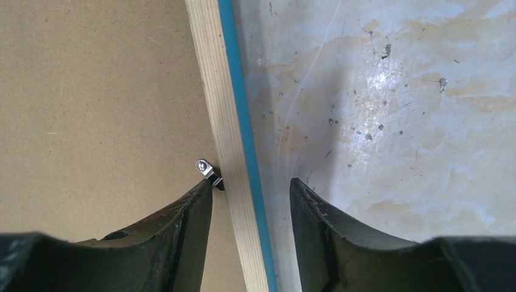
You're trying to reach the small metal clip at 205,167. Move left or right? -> left
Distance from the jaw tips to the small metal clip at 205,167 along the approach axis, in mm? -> 14 millimetres
